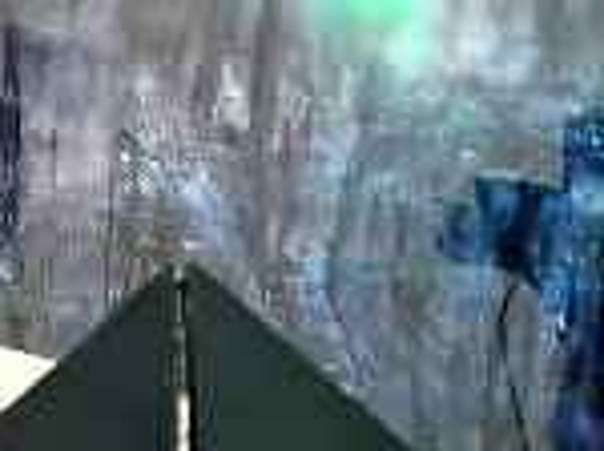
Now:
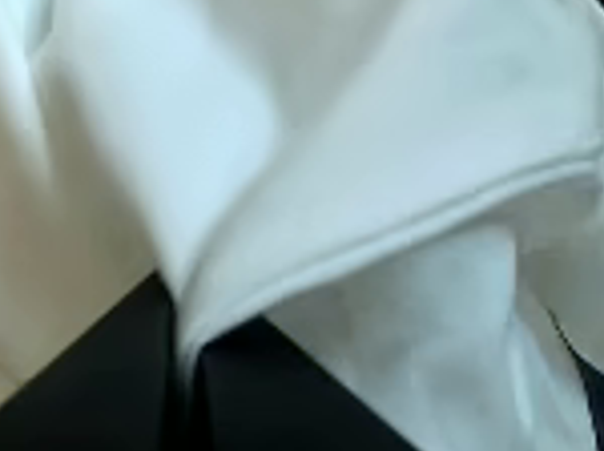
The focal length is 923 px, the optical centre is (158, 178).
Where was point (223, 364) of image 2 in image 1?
on the gripper
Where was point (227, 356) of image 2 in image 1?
on the gripper
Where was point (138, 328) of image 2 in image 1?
on the gripper
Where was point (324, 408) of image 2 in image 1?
on the gripper
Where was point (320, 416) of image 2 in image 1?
on the gripper
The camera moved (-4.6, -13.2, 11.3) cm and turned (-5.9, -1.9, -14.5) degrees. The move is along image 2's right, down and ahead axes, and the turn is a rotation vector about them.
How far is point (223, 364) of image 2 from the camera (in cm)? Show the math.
In image 1: it moves with the camera, so can't triangulate
Depth by eye ~ 12.5 cm
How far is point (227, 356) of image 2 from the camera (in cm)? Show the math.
In image 1: it moves with the camera, so can't triangulate
Depth by eye ~ 12.6 cm
